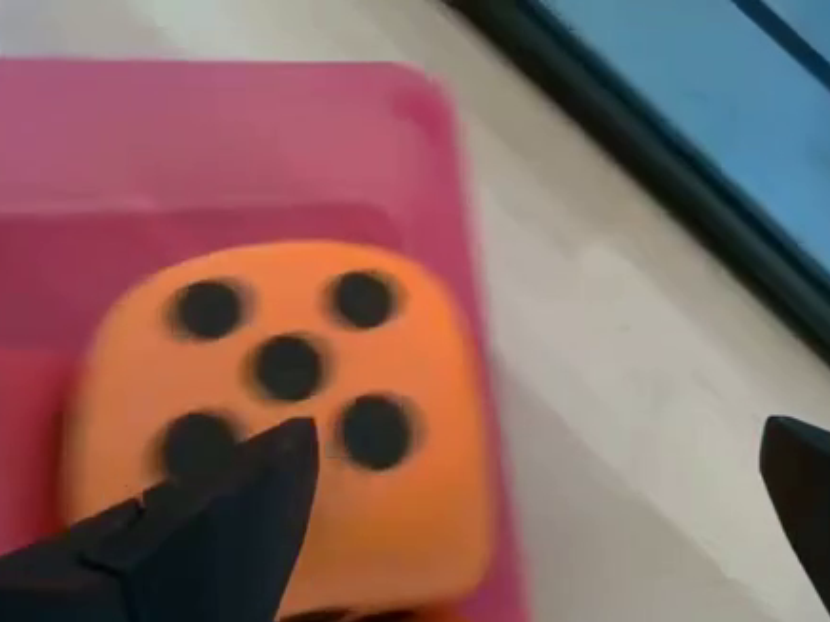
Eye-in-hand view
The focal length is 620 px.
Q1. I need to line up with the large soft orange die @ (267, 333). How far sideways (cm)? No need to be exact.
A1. 6 cm to the left

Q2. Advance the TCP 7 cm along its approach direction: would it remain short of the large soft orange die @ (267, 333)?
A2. No

